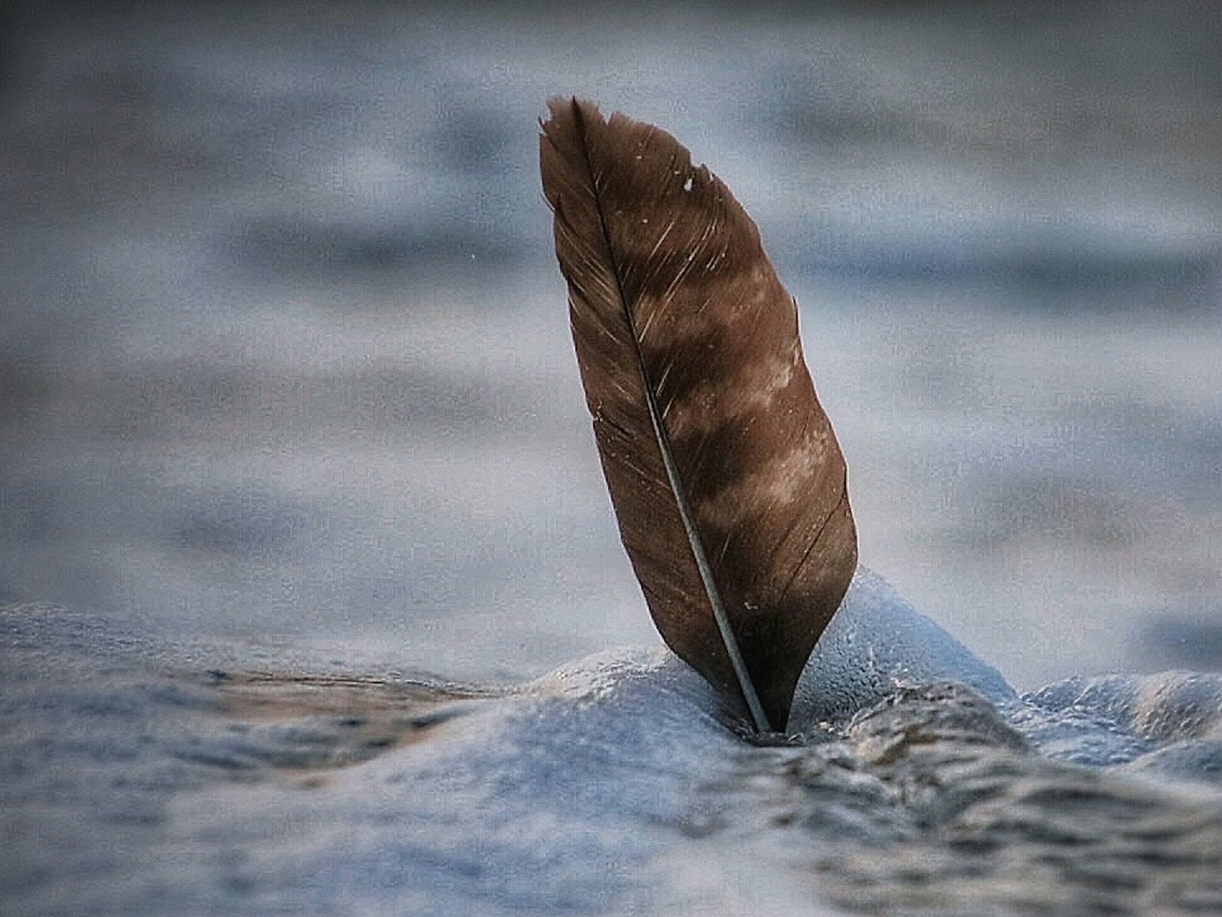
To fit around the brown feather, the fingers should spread 1.7 inches.
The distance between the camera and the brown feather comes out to 17.8 inches.
